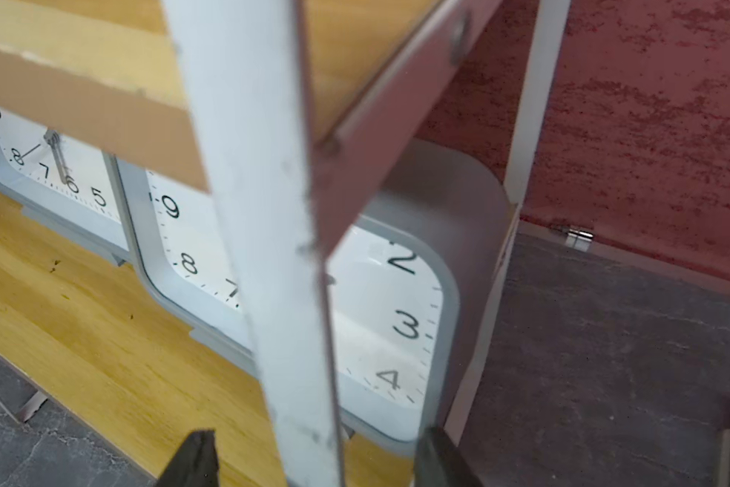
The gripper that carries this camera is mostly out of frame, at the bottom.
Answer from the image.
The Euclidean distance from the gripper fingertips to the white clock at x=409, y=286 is 7 cm.
